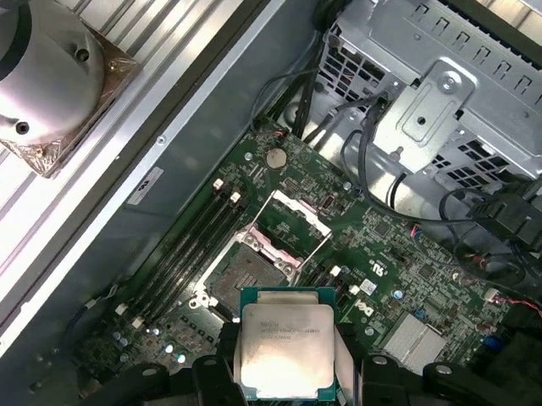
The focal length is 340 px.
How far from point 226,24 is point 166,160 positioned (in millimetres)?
90

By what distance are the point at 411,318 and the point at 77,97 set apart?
38.3 centimetres

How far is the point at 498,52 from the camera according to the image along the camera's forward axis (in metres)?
0.251

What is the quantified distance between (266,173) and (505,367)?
265 millimetres

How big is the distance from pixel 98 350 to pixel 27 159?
21.1cm

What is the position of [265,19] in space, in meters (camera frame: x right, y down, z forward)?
(-0.002, -0.105, 0.186)

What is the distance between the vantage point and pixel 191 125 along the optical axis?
0.205 m

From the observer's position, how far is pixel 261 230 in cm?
32.7

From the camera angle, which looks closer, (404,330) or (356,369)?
(356,369)

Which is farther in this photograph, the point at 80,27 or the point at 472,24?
the point at 80,27

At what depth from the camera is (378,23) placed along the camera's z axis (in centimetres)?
25.5

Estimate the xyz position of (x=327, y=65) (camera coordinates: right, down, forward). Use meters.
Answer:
(0.053, -0.129, 0.306)

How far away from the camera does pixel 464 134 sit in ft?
0.847

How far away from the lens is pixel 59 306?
0.232 meters

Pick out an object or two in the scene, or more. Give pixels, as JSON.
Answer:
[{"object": "cpu cover", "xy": [304, 210]}]

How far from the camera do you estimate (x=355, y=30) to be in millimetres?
256

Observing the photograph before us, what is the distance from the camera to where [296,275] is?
0.316 meters

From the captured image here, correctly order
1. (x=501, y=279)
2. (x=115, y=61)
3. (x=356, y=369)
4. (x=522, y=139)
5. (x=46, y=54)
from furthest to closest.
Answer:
(x=115, y=61)
(x=501, y=279)
(x=46, y=54)
(x=522, y=139)
(x=356, y=369)
